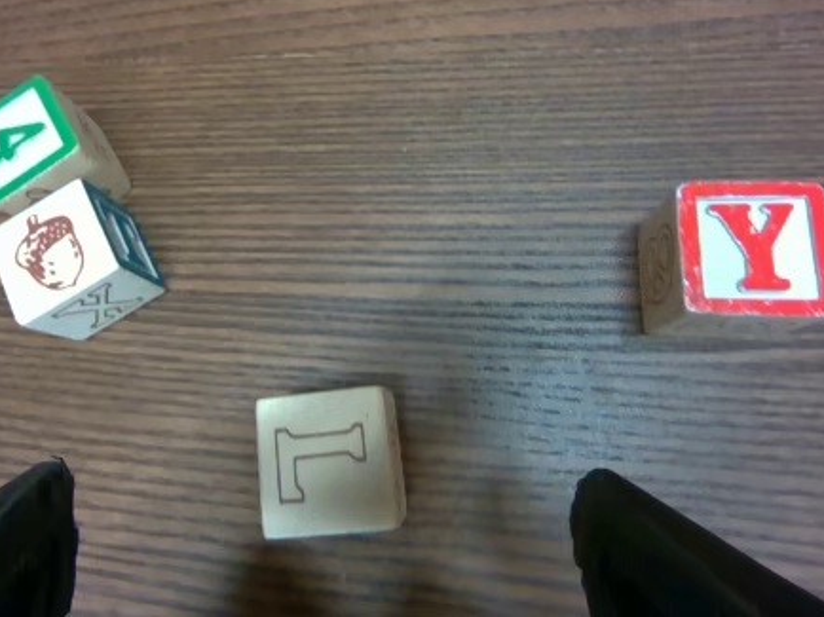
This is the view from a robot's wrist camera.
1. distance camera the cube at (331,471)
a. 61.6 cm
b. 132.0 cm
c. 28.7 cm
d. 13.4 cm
d
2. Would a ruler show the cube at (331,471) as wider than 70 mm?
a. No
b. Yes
a
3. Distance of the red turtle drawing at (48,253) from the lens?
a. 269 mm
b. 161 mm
b
